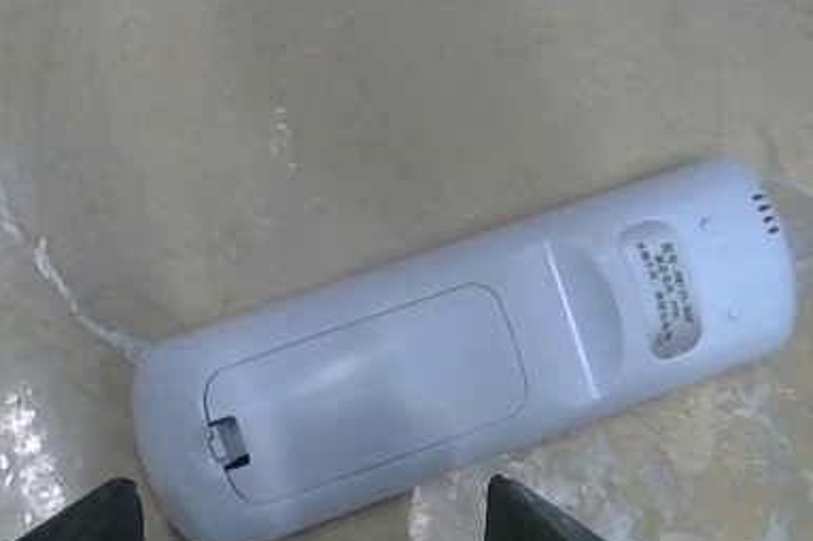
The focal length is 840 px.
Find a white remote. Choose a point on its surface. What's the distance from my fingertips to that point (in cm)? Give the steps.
Where the fingertips would meet: at (312, 497), depth ≈ 14.9 cm
White remote: at (291, 414), depth ≈ 15.9 cm
Forward = object depth - fingertip depth = 15.9 - 14.9 = 1.0 cm
Right of the fingertips ≈ -0.4 cm
Down from the fingertips ≈ -1.5 cm
Straight-line distance = √(forward² + right² + down²) = √(1.0² + (-0.4)² + (-1.5)²) = 1.8 cm
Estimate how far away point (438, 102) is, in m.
0.182
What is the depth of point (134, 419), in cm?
16.8
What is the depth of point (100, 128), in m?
0.173
